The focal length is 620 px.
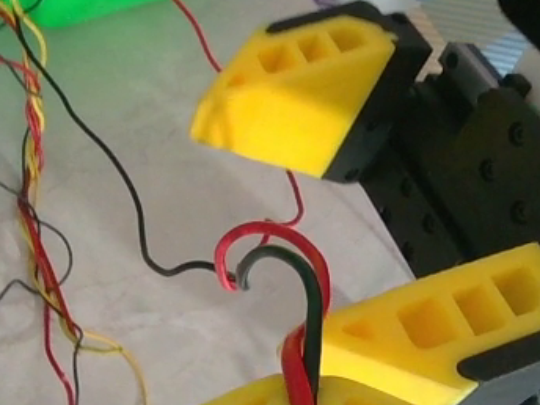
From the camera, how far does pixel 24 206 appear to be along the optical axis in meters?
0.394

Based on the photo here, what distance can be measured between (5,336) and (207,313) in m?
0.141

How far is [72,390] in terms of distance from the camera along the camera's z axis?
0.374 metres

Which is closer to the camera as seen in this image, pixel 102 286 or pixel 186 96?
pixel 102 286

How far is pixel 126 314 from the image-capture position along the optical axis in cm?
41.5

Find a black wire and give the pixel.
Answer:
[313, 316]

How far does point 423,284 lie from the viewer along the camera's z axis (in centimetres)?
13.4

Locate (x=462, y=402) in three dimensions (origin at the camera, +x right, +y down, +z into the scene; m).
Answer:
(0.039, 0.041, 0.126)

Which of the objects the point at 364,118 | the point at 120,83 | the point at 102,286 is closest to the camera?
the point at 364,118

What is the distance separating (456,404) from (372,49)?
101 mm

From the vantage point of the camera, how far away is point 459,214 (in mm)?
189

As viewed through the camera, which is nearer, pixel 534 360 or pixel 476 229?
pixel 534 360

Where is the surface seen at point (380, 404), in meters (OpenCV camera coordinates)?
(0.014, 0.026, 0.080)

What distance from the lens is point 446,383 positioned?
122mm

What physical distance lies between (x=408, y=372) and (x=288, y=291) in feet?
1.280

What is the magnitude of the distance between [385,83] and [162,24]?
39.9 cm

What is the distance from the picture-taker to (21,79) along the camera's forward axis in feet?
1.422

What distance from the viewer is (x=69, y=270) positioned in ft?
1.279
